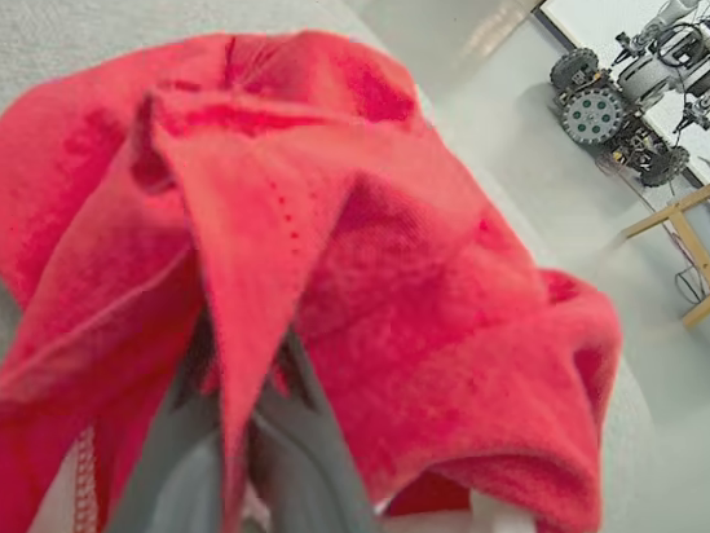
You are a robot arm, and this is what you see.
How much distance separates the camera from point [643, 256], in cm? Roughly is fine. I'd say 240cm.
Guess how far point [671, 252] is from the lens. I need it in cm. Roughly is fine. Depth: 266cm.
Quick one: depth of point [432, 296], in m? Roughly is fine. Maybe 0.12m.
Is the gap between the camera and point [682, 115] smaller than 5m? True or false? True.
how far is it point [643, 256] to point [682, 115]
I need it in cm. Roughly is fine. Roughly 98cm.
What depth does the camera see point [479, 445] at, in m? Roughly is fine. Depth: 0.10m.
